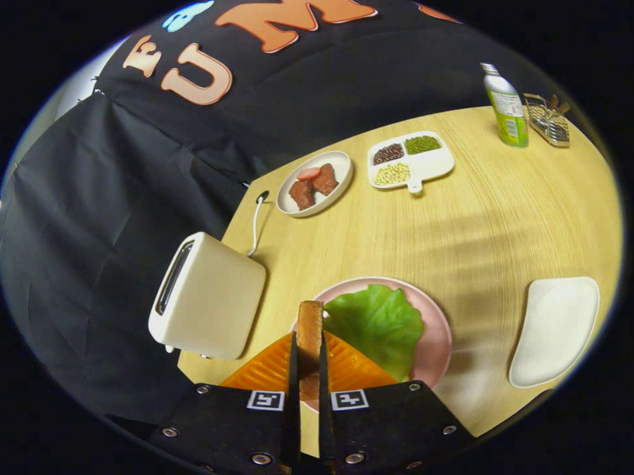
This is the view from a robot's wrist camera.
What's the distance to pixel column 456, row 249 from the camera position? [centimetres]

23.0 centimetres

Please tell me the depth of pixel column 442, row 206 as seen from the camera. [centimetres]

27.5 centimetres

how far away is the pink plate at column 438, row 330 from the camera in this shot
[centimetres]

17.4 centimetres

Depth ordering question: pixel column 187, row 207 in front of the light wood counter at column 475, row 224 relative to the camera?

Nope

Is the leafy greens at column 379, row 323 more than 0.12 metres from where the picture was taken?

Yep

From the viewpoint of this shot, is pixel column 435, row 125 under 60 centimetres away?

Yep

